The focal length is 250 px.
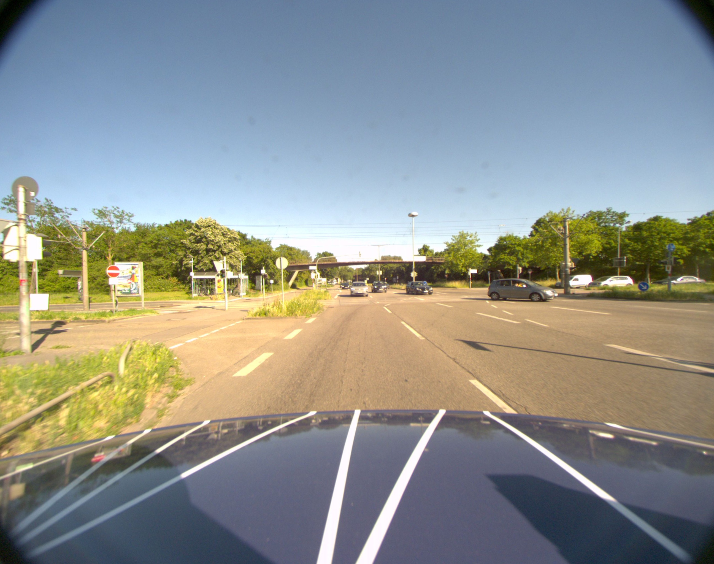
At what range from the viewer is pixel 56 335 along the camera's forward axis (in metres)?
9.03

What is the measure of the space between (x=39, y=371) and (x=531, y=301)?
22376mm

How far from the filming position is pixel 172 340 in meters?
8.07

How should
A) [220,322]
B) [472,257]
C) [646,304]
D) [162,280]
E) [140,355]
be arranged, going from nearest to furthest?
[140,355]
[220,322]
[646,304]
[162,280]
[472,257]

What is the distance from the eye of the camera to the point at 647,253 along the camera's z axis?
134 ft

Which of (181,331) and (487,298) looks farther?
(487,298)

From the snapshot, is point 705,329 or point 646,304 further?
point 646,304

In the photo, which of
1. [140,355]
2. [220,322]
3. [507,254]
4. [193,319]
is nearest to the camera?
[140,355]

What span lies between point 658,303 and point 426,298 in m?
13.8

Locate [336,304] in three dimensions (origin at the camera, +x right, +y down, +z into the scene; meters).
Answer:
(-1.69, 1.52, 19.10)

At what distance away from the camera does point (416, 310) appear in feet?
46.5

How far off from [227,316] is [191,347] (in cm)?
697

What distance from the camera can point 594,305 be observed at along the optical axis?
1433cm

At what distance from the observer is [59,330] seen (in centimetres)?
1007

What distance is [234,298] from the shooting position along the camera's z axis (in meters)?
28.5

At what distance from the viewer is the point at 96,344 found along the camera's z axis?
759cm

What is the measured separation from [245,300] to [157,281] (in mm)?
18185

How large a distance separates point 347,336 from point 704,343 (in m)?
8.73

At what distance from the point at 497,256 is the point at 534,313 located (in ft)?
159

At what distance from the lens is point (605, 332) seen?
741 centimetres

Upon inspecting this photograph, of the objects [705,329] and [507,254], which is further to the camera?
[507,254]

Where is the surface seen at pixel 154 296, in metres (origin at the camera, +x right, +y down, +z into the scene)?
(-24.37, 1.37, 29.95)

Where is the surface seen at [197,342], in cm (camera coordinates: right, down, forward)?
(-494, 177, 772)
